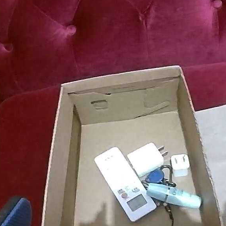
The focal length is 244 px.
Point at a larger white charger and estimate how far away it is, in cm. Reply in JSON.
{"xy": [145, 159], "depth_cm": 40.6}
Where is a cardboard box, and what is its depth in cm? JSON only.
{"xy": [59, 171], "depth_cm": 34.7}
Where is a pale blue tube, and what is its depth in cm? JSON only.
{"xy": [173, 194], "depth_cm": 35.6}
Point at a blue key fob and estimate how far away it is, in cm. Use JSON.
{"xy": [155, 176], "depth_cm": 39.9}
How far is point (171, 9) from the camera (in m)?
0.502
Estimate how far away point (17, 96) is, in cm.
63.8
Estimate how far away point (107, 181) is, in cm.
39.7
